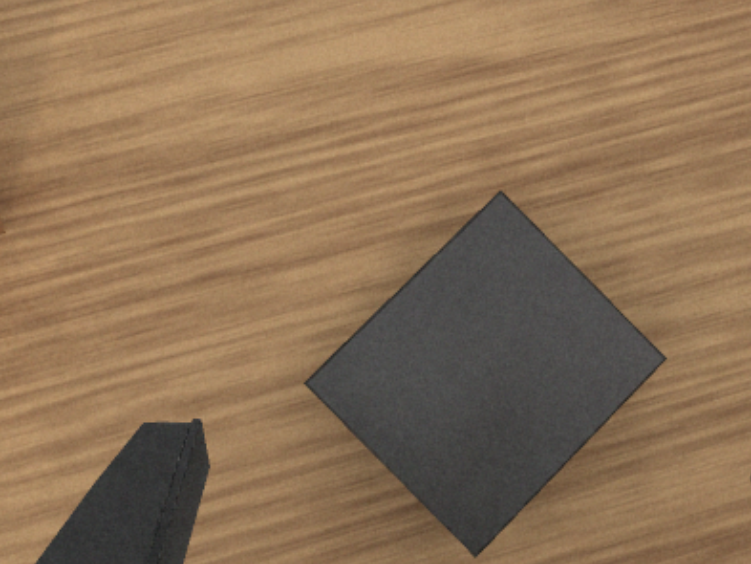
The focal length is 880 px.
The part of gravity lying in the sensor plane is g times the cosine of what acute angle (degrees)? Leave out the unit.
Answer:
86
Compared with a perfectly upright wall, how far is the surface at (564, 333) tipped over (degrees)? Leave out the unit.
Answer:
90
